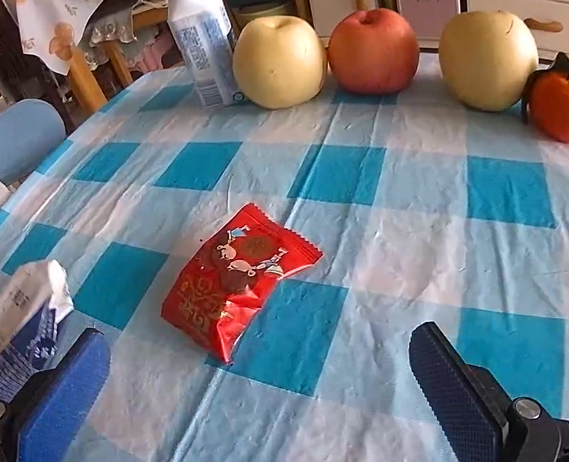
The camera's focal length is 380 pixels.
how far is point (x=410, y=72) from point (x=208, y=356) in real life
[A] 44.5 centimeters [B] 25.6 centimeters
B
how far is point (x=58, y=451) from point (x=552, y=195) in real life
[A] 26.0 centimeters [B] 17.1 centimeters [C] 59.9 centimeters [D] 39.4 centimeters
A
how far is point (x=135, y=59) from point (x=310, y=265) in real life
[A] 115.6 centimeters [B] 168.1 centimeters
B
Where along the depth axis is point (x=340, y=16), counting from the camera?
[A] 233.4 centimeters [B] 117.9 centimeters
B
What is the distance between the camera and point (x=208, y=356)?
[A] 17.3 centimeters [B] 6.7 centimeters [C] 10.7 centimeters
A
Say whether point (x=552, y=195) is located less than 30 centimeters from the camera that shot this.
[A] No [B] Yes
B
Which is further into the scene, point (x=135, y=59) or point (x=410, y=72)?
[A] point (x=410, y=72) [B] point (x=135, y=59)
B
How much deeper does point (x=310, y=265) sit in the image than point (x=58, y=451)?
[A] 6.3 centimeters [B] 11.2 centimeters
B
